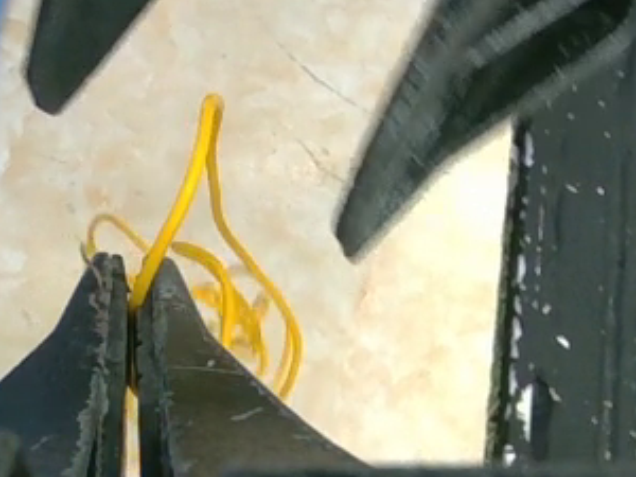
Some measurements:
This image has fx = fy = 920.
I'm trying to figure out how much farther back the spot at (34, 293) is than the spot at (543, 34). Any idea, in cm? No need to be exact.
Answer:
Measured from the camera, the spot at (34, 293) sits behind the spot at (543, 34) by 28 cm.
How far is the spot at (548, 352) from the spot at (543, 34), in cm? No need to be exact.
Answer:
As the crow flies, the spot at (548, 352) to the spot at (543, 34) is 32 cm.
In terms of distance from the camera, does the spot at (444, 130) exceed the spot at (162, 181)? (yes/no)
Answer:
no
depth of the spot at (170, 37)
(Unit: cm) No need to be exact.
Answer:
The spot at (170, 37) is at a depth of 50 cm.
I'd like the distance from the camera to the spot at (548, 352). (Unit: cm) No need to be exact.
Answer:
The z-distance from the camera to the spot at (548, 352) is 47 cm.
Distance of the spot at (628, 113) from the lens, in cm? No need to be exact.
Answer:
Measured from the camera, the spot at (628, 113) is 51 cm away.
